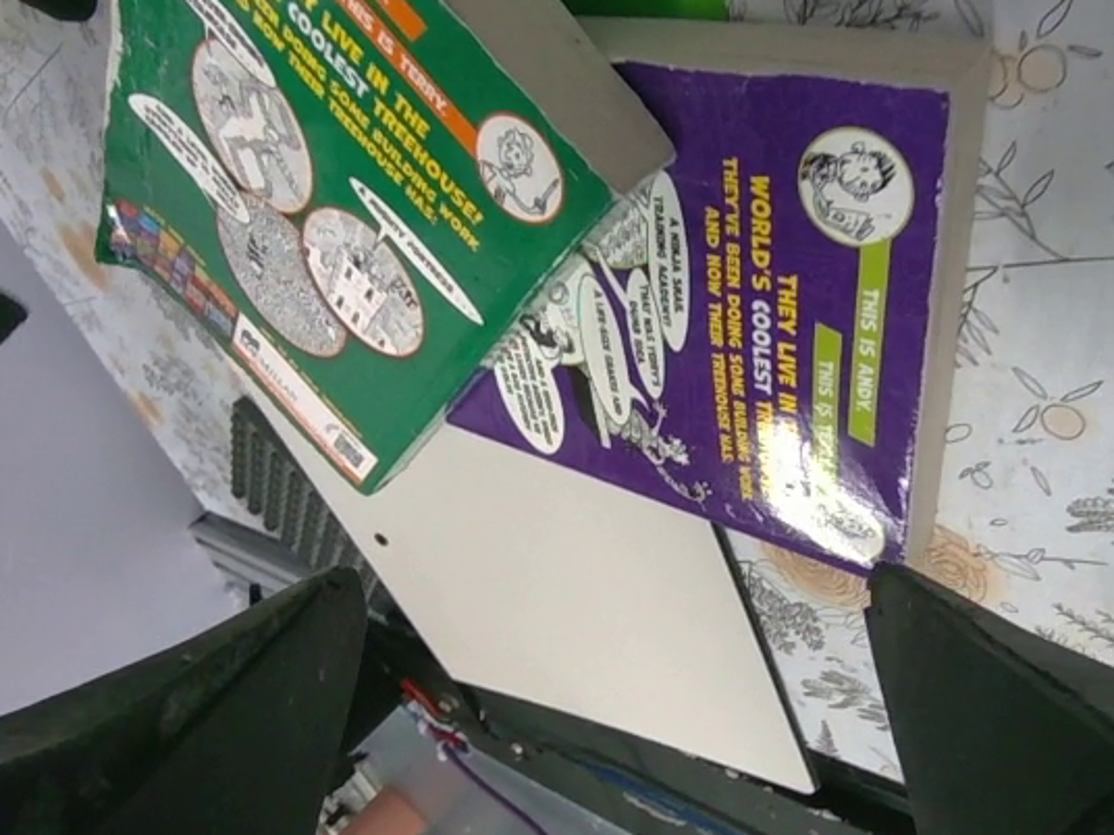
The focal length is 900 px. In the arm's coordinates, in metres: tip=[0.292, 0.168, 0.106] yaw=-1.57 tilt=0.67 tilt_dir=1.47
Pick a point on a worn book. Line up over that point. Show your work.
Worn book: at (381, 138)
Where the gripper would land: (842, 342)
Offset right in the image ≈ -0.104 m
Offset up in the image ≈ 0.026 m
Image right, in the arm's axes = (cos(yaw), sin(yaw)) = (cos(-1.57), sin(-1.57)) = (0.001, -1.000)
Image up, in the arm's axes = (-sin(yaw), cos(yaw)) = (1.000, 0.001)
Move = offset right × image right + offset up × image up = -0.104 × (0.001, -1.000) + 0.026 × (1.000, 0.001) = (0.026, 0.104) m
Target = tip + move = (0.292, 0.168) + (0.026, 0.104) = (0.318, 0.272) m
Length of the move = √(0.026² + 0.104²) = 0.107 m
Lined up before moving (within 0.02 m)? 0.107 ≥ 0.02, so no
